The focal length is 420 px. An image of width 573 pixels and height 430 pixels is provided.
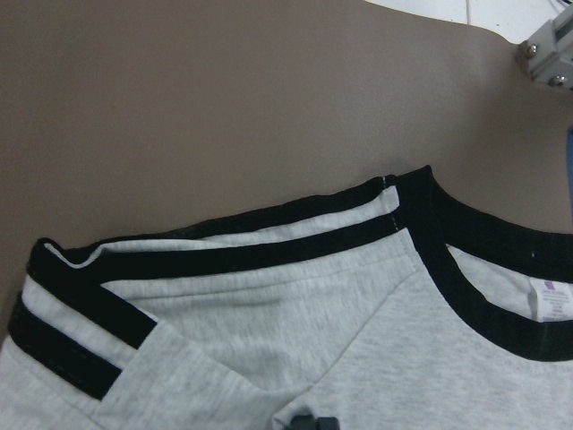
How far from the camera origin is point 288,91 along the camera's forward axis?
0.773 ft

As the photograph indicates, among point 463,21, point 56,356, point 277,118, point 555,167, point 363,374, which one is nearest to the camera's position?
point 56,356

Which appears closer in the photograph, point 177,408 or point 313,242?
point 177,408

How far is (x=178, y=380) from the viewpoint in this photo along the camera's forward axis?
0.170 metres

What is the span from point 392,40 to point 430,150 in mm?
77

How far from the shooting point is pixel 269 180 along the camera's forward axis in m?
0.217

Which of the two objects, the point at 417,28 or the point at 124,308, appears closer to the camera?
the point at 124,308

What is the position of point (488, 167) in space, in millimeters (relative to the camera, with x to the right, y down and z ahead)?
(122, -31, 252)

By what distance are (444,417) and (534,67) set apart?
225 millimetres

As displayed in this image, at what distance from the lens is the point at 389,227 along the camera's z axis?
0.724ft

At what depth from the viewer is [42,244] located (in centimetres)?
18.0

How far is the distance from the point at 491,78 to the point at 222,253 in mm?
213

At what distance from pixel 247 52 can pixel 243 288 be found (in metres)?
0.134

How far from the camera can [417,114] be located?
0.252 metres

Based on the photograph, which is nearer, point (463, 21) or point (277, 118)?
point (277, 118)

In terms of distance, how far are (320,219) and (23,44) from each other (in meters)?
0.173

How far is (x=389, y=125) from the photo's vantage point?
0.245 meters

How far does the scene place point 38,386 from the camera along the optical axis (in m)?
0.158

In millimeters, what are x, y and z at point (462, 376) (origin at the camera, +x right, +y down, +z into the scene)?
(86, 78, 205)

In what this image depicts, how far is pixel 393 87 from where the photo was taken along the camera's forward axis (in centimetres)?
25.4

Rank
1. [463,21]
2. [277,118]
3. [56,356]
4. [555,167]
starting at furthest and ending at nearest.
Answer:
[463,21]
[555,167]
[277,118]
[56,356]

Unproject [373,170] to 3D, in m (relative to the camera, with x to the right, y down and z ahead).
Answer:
(0.049, -0.026, 0.233)

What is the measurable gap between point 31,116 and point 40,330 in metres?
0.101
